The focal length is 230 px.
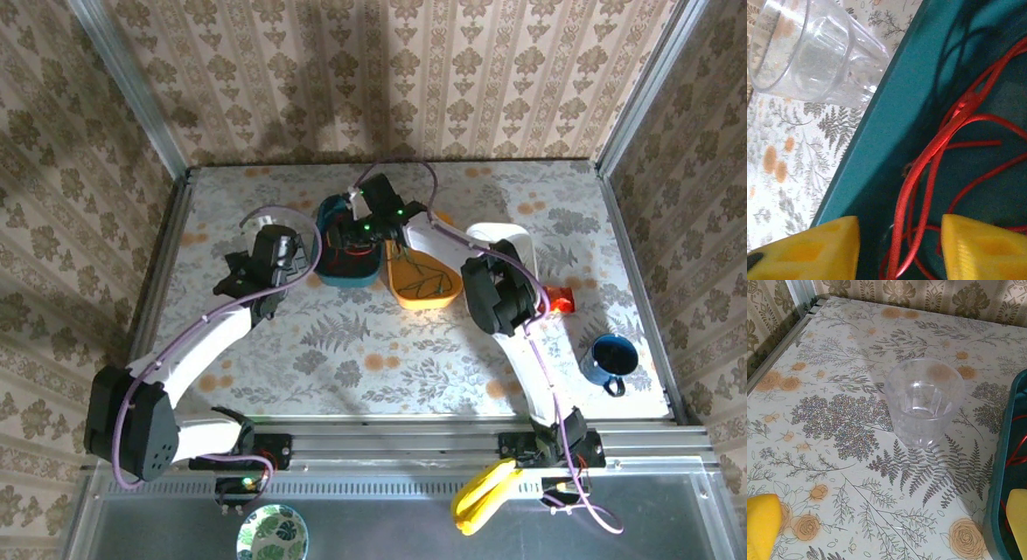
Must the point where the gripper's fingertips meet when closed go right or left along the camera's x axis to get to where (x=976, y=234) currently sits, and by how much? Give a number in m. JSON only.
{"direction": "right", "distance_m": 0.023}

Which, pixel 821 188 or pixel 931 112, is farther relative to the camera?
pixel 821 188

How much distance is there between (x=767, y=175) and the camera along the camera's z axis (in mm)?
331

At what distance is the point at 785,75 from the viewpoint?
0.461 ft

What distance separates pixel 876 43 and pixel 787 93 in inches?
3.48

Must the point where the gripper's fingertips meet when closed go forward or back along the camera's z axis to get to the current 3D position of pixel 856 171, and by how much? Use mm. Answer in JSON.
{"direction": "forward", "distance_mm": 39}

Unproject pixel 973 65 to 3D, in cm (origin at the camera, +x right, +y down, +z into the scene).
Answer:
(5.5, -4.7, 14.2)

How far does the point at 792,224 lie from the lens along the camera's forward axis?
0.273 meters

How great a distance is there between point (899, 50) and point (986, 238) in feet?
0.293

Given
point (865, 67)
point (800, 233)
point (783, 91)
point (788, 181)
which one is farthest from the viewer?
point (788, 181)

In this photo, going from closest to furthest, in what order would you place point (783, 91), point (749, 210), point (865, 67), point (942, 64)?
point (942, 64) < point (783, 91) < point (865, 67) < point (749, 210)

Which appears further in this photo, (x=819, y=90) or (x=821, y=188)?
(x=821, y=188)

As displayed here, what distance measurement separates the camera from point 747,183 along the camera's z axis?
14.72 inches

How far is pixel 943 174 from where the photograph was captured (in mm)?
156

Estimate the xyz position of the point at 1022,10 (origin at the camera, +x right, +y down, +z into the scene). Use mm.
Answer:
(78, -75, 127)

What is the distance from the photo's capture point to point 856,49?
16.7 centimetres

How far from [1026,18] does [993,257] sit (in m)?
0.135

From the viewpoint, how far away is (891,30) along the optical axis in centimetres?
21.1

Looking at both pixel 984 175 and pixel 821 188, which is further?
pixel 821 188

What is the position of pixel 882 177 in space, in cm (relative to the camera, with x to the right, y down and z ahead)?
(-0.3, 2.5, 14.9)

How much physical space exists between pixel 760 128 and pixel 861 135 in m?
0.310

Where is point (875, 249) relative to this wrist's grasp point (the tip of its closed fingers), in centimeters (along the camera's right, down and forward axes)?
(-1.5, 5.3, 9.0)

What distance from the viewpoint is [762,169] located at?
0.344 m

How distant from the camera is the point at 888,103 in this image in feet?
0.400

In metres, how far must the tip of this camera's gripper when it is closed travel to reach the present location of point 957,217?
0.023

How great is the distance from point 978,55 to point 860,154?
9.4 cm
